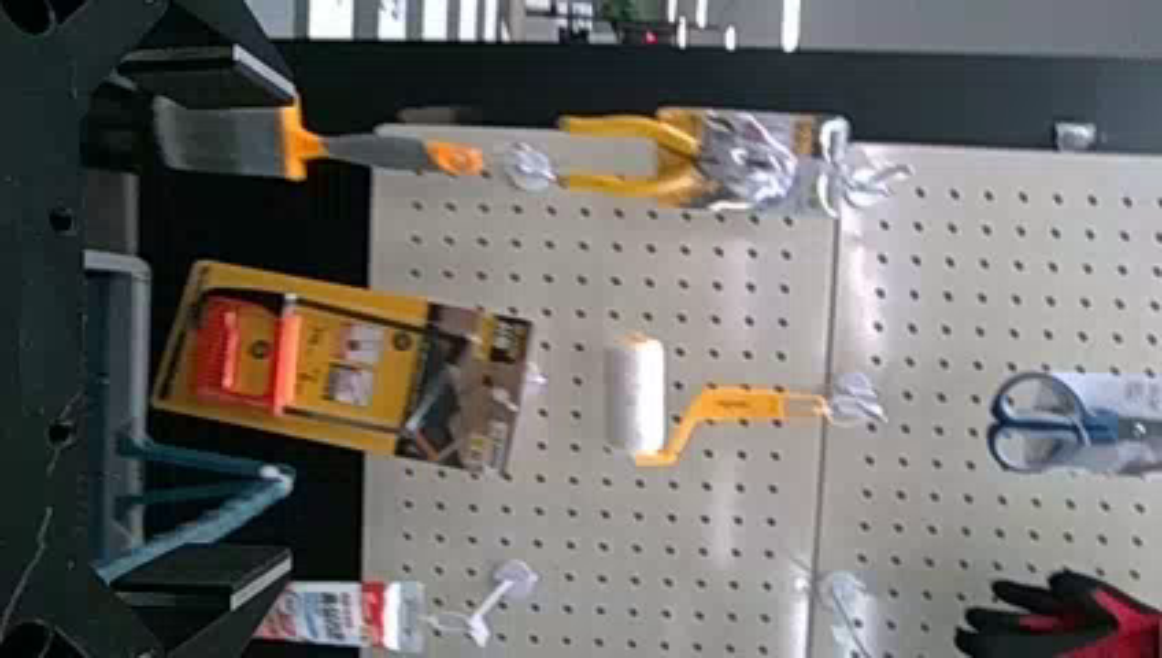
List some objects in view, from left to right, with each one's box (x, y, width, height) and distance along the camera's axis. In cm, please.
1. yellow packaged tool: [153, 260, 379, 212], 44.9 cm
2. metal pegboard hook: [425, 559, 115, 88], 52.0 cm
3. metal pegboard hook: [502, 143, 57, 49], 49.5 cm
4. yellow handled pliers: [559, 110, 154, 96], 41.3 cm
5. paint roller: [606, 334, 224, 132], 40.5 cm
6. metal pegboard hook: [817, 570, 55, 88], 51.5 cm
7. metal pegboard hook: [828, 373, 60, 55], 50.6 cm
8. metal pegboard hook: [844, 164, 69, 44], 49.9 cm
9. blue scissors: [987, 373, 175, 99], 41.6 cm

